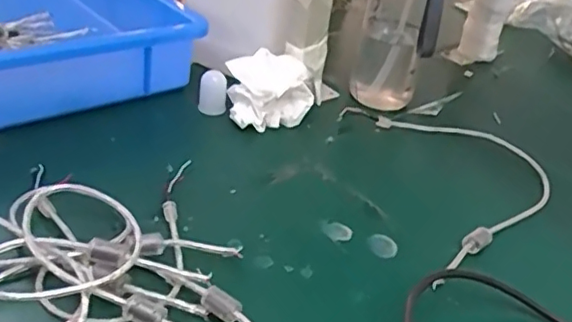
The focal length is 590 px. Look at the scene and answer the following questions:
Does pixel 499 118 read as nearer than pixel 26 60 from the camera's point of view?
No

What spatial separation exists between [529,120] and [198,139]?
39.2cm

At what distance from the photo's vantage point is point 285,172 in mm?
544

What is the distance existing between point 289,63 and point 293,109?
51 millimetres

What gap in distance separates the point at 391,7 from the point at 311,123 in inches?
6.65

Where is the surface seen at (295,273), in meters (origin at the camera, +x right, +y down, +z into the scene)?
(0.007, 0.086, 0.444)

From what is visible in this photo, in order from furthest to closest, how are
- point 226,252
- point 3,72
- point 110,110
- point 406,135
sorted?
point 406,135 → point 110,110 → point 3,72 → point 226,252

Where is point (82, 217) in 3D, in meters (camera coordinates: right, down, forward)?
(-0.156, 0.043, 0.449)

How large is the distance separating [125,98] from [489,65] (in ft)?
1.626

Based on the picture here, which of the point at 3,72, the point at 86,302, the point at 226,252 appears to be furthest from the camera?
the point at 3,72

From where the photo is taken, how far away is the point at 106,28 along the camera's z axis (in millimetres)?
610

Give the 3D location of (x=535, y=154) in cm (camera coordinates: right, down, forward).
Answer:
(27.6, -0.7, 64.7)

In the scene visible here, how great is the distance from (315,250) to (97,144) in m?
0.224

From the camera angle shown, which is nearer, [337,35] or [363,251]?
[363,251]

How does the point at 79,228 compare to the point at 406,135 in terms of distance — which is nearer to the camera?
the point at 79,228

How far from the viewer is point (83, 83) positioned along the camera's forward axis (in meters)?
0.543

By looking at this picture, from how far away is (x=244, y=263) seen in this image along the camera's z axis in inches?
17.22

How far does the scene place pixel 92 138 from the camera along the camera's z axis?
1.761 ft

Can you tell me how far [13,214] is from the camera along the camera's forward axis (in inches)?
16.69

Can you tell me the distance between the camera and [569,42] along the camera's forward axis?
848 mm

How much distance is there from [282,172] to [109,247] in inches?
7.47

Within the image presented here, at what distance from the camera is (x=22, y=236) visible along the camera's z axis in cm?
39.3

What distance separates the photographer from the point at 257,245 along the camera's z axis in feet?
1.499
